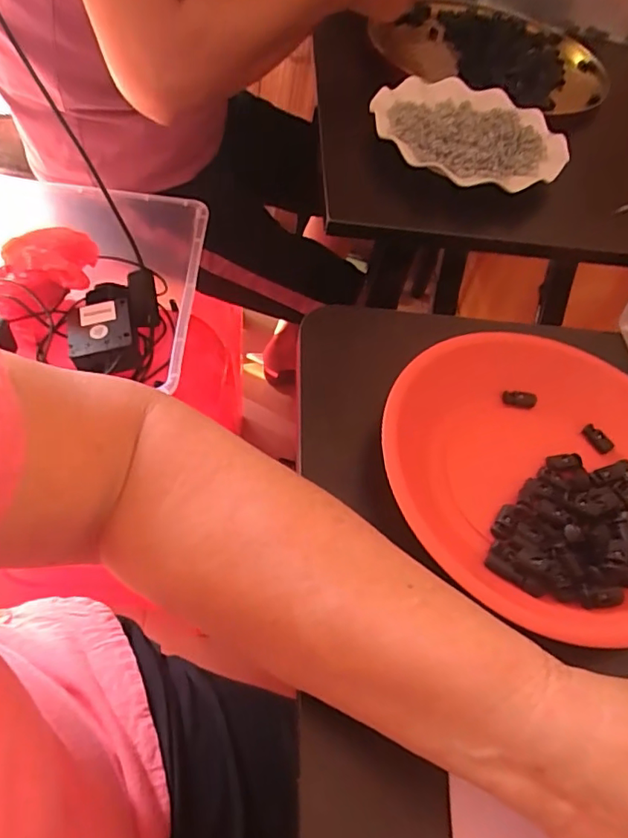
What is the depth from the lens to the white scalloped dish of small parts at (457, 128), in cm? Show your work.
Opposite edges: (369, 106), (569, 159)
True size across the line of sight ≈ 20.0 cm
Size in the image = √((569 - 369)² + (159 - 106)²) = 207 px
Focal length ≈ 560 px
Depth = focal length · true size / size in the image = 560 · 20.0 / 207 = 54.1 cm
